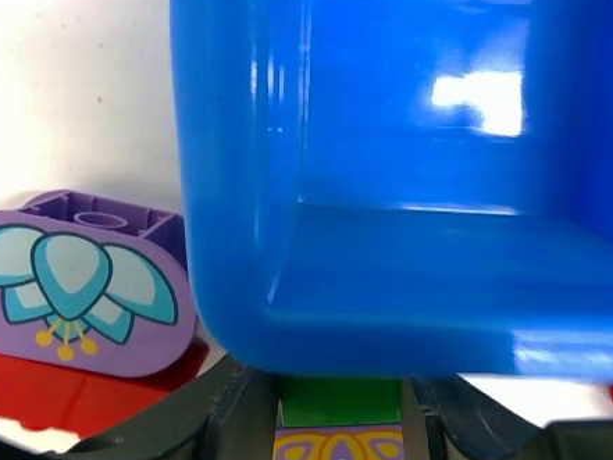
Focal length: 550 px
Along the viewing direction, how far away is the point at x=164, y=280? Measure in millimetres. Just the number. 138
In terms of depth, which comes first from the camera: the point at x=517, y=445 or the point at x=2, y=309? point at x=517, y=445
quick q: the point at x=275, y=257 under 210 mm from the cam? Yes
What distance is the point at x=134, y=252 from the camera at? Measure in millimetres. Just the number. 137
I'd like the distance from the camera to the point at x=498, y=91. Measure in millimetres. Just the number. 148
